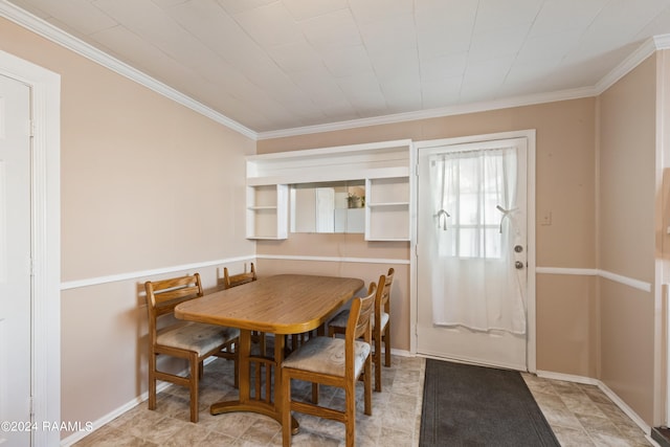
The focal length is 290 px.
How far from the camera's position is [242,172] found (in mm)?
3334

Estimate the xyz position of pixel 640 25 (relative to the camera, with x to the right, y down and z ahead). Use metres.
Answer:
(1.73, -1.12, 1.65)

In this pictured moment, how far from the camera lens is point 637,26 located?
166 cm

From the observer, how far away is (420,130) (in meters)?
2.93

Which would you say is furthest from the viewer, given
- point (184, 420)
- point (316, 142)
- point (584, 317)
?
point (316, 142)

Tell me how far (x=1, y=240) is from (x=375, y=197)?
2696 millimetres

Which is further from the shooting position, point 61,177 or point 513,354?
point 513,354

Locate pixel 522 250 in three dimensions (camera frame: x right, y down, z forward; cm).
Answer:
(169, 24, 260)

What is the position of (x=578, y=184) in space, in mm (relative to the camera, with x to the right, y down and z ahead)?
(2055, -327, 2449)

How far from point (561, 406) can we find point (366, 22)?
2.89m

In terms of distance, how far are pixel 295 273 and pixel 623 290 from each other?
282 centimetres

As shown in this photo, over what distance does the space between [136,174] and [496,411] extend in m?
3.11

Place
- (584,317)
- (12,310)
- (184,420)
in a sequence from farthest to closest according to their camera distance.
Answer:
(584,317) > (184,420) > (12,310)

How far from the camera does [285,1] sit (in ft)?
4.79

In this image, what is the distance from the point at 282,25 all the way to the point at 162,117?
1341mm

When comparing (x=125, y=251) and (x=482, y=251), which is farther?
(x=482, y=251)

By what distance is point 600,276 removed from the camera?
237 centimetres

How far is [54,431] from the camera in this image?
65.8 inches

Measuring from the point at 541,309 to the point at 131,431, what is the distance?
3249 millimetres

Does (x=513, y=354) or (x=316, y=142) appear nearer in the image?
(x=513, y=354)

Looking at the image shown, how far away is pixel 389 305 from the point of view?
2.89 m

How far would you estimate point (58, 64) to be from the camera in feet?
5.63

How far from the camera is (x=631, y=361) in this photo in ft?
6.54
